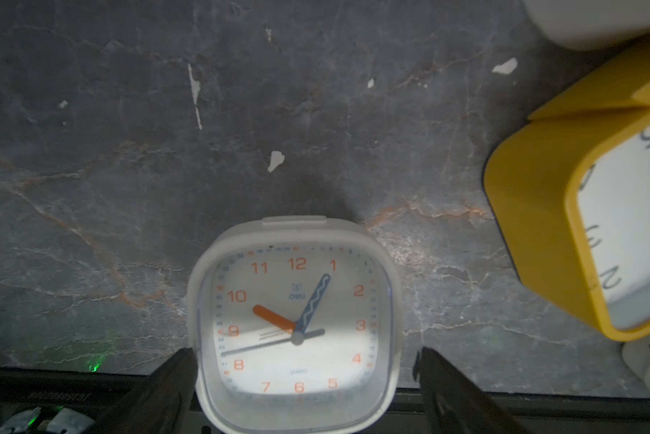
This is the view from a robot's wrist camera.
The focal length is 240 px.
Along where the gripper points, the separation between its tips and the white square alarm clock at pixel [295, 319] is 1.6 cm.
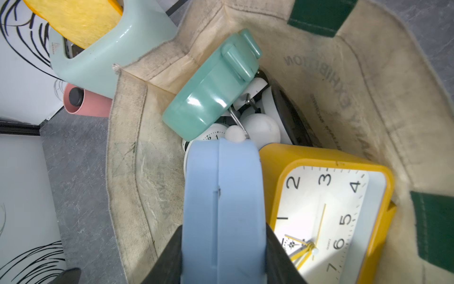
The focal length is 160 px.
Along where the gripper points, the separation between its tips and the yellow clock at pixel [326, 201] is 3.0 cm.
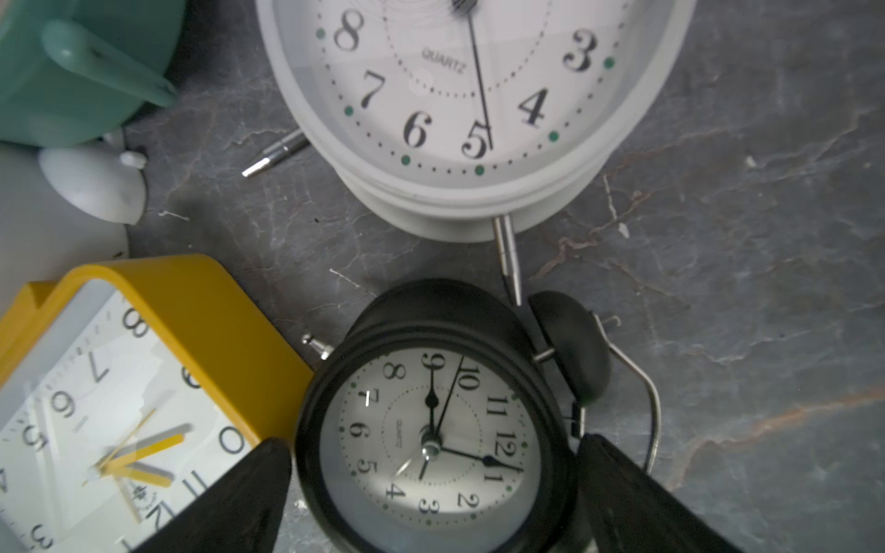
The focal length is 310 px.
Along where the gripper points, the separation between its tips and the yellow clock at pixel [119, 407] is 2.4 cm.
